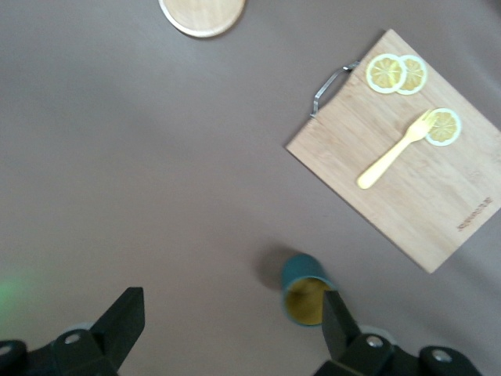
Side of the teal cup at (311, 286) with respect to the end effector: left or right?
right
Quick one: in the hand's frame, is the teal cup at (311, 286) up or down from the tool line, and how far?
down: 0.134 m
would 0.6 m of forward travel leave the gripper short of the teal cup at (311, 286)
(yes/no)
no
